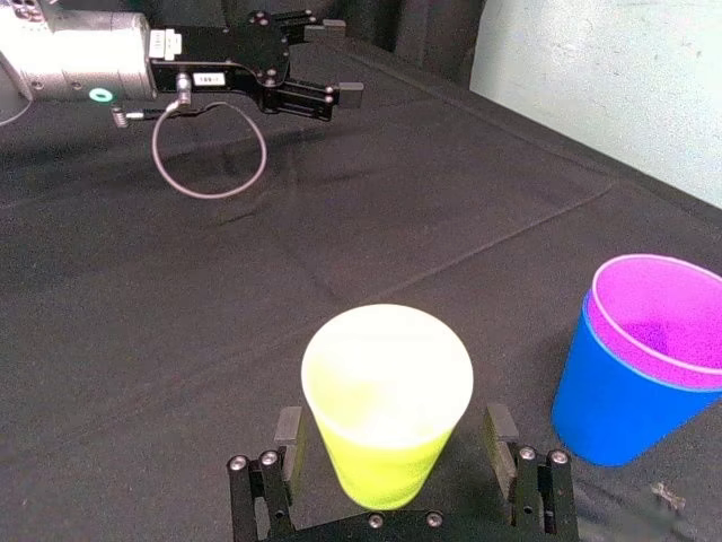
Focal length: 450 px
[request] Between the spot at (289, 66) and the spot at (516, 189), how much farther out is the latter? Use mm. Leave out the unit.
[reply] 90
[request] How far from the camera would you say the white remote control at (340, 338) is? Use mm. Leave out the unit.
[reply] not in the image
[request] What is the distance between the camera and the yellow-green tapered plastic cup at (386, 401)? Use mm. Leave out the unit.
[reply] 204
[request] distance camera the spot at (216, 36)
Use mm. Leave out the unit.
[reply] 322
